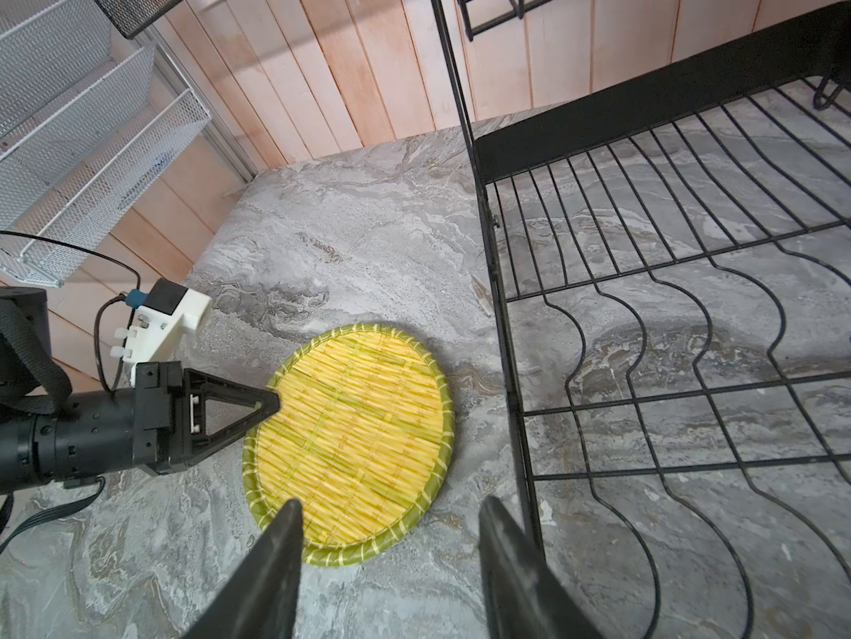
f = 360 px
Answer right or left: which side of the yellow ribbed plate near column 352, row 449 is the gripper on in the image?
Right
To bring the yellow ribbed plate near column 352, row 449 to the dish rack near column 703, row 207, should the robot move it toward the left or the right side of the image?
Right
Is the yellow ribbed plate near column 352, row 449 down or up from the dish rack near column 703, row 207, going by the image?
Down
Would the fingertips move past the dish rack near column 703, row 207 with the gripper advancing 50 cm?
Yep
